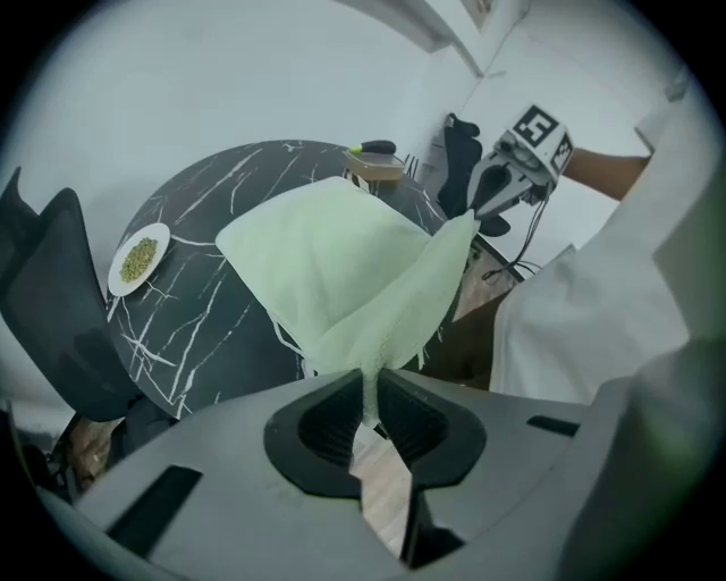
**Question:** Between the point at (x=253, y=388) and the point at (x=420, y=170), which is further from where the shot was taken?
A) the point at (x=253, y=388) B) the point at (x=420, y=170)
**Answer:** B)

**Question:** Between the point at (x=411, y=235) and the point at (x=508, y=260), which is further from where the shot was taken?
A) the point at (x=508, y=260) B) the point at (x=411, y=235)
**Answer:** A)

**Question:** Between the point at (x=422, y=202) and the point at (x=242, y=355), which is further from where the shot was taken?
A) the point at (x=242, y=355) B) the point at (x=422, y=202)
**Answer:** B)

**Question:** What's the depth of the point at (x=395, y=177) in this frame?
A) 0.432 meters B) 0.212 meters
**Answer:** A)

